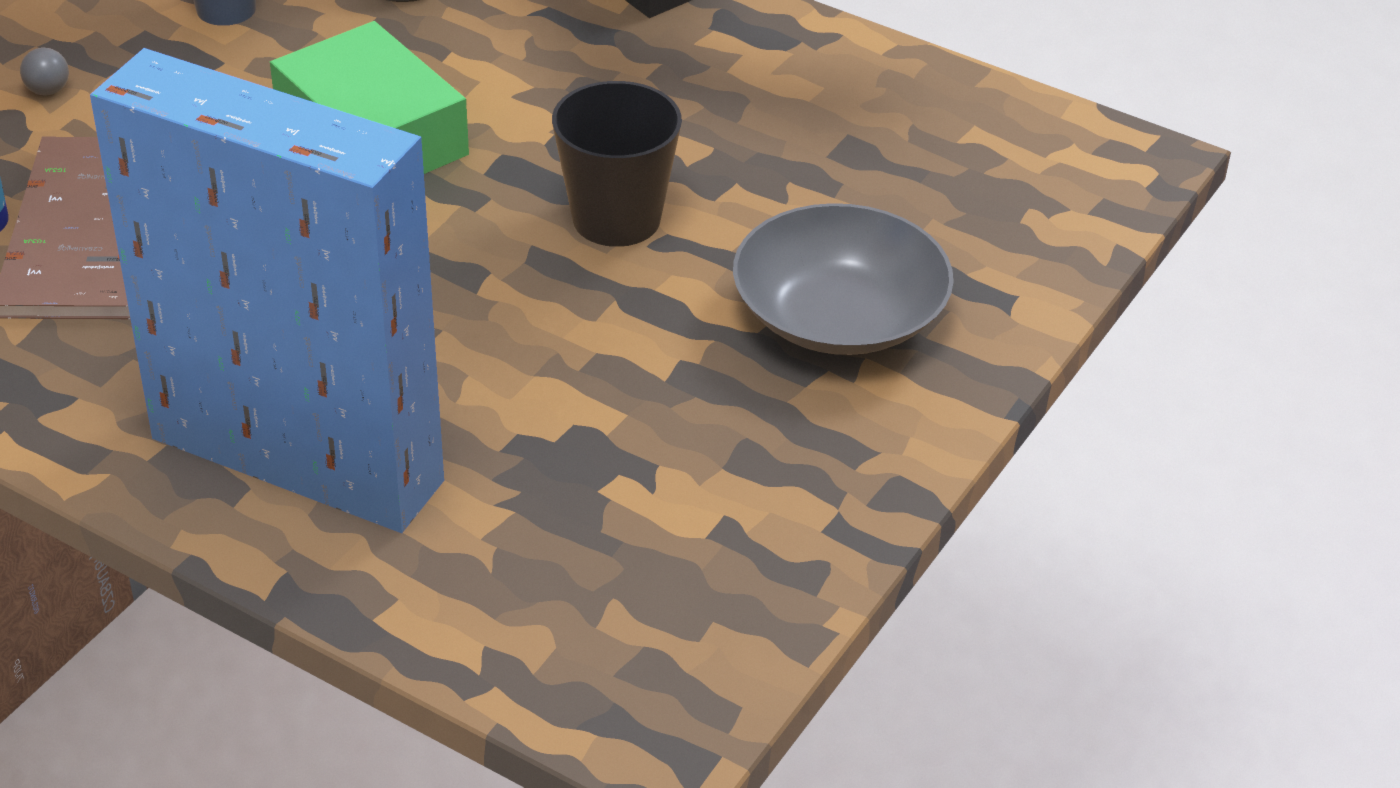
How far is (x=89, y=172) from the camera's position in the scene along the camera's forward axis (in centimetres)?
172.1

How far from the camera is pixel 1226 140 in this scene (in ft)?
10.702

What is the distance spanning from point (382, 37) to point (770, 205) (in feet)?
1.054

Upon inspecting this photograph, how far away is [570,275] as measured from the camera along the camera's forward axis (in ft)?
5.476

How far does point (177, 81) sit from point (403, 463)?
0.265 metres

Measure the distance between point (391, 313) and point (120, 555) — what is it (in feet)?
0.845

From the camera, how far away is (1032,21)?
3.463 m

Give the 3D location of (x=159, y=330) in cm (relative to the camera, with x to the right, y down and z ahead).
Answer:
(-33.1, -3.9, 146.2)

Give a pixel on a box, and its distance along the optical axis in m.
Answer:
[276, 284], 1.385 m

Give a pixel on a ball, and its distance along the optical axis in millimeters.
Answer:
(44,71), 1784 millimeters

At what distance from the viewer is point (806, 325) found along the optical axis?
5.349 feet

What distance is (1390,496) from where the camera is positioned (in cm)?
276.2

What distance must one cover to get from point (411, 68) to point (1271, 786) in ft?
4.056

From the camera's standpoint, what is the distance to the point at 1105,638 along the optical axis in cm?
259.0

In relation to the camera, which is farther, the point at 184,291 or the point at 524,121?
the point at 524,121

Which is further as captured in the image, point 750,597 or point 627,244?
point 627,244

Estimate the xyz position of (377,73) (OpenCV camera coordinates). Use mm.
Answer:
(-237, -235, 1751)

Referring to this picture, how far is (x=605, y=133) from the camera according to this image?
1.708m

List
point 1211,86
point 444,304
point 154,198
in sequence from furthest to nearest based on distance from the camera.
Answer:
1. point 1211,86
2. point 444,304
3. point 154,198
